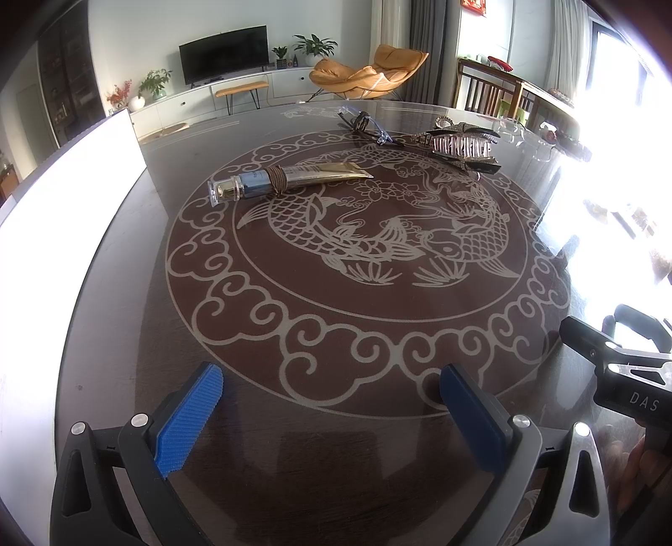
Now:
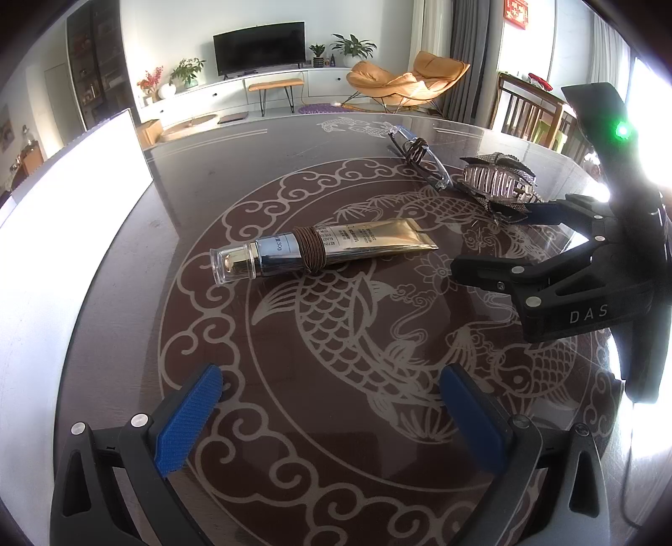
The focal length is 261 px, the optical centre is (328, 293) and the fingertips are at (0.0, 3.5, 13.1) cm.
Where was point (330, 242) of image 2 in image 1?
[290, 172]
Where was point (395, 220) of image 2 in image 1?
[339, 163]
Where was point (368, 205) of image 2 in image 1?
[320, 158]
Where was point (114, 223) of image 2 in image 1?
[116, 199]
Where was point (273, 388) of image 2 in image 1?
[253, 259]
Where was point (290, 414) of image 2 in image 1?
[265, 272]
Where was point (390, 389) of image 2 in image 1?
[338, 251]
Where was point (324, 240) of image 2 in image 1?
[285, 172]
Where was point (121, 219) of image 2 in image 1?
[124, 195]
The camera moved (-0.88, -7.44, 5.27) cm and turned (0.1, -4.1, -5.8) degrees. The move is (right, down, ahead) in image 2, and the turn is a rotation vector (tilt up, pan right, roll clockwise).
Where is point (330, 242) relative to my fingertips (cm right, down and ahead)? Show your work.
Match in image 1: (290, 172)
Lens distortion: too large to triangulate
Estimated depth ≈ 15.2 cm
Right of the camera = (x - centre x) * depth / focal length = (330 - 328) * 15.2 / 261 = 0.1 cm
Down from the camera = (y - centre y) * depth / focal length = (242 - 293) * 15.2 / 261 = -3.0 cm
Offset = (right, down, depth) - fingertips = (0.1, -3.0, 15.2) - (0.0, 3.5, 13.1) = (0.1, -6.5, 2.1) cm
Would closing now pinch that exact spot? no
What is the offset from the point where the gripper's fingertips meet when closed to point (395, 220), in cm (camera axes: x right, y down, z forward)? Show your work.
Match in image 1: (339, 163)
Lens distortion: too large to triangulate
Estimated depth ≈ 18.4 cm
Right of the camera ≈ 4.9 cm
Down from the camera ≈ -5.5 cm
Offset = (right, down, depth) - fingertips = (4.9, -5.5, 18.4) - (0.0, 3.5, 13.1) = (4.9, -9.0, 5.3) cm
Would closing now pinch that exact spot? no
